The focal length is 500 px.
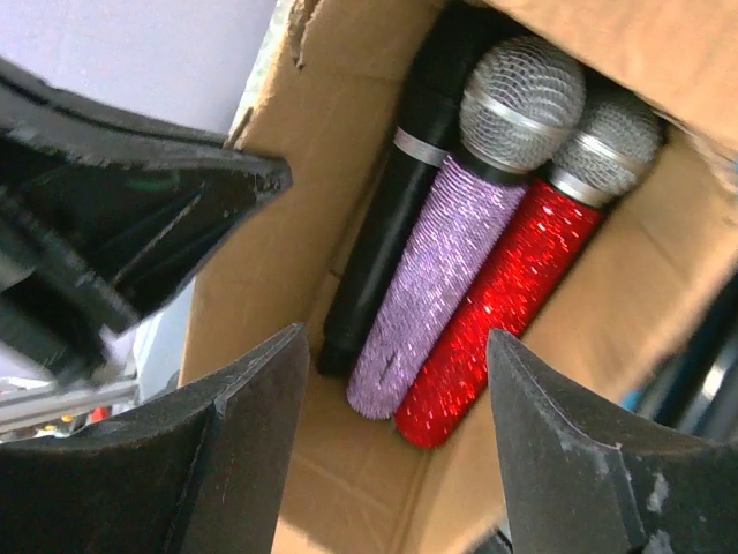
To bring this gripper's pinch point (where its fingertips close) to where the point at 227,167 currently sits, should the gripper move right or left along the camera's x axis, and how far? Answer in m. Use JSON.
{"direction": "left", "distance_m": 0.056}

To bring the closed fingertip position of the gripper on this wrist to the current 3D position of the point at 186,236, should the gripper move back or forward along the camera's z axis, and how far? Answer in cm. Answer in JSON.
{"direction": "forward", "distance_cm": 2.9}

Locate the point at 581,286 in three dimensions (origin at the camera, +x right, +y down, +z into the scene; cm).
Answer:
(9.9, 0.5, 22.5)

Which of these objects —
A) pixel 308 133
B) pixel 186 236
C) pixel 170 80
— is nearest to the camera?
pixel 186 236

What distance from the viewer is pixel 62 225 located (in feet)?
0.488

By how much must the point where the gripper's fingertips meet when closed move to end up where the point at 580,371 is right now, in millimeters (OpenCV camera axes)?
(78, 20, 47)

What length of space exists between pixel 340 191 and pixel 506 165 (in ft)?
0.286

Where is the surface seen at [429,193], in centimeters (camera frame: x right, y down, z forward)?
(3.0, -4.1, 24.5)

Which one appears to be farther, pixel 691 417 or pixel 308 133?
pixel 691 417

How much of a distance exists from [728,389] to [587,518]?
21.7 cm

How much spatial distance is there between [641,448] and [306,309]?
26.3 cm

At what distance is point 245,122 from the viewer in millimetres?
183

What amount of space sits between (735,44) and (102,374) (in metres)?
0.202

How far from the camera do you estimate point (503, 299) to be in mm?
253

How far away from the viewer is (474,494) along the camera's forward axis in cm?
23.7

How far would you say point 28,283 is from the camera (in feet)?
0.495

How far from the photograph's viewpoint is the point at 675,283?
162mm

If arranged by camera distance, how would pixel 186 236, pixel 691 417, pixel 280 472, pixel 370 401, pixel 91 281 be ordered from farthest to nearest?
pixel 370 401 > pixel 691 417 > pixel 186 236 > pixel 91 281 > pixel 280 472

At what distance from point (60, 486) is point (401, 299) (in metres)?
0.226

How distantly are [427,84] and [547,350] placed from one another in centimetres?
13.5

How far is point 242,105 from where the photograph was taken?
189mm

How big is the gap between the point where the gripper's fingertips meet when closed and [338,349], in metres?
0.168

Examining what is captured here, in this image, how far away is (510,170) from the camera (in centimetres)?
21.4

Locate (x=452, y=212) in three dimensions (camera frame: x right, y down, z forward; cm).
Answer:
(4.0, -3.0, 23.5)

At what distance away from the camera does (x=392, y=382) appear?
295mm

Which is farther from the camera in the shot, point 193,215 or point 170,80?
point 170,80

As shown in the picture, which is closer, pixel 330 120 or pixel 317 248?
pixel 330 120
